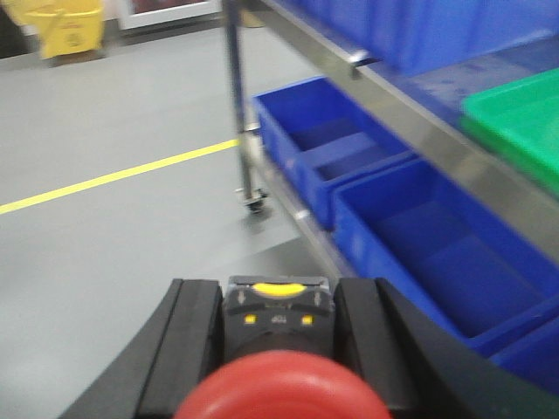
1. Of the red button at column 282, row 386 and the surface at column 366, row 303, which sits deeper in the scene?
surface at column 366, row 303
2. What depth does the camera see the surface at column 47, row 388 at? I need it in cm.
118.5
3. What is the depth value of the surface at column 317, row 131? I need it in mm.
1388
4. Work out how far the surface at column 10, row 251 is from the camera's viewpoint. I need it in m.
1.571
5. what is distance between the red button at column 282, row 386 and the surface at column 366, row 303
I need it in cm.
4.0
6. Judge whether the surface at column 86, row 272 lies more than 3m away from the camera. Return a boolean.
false
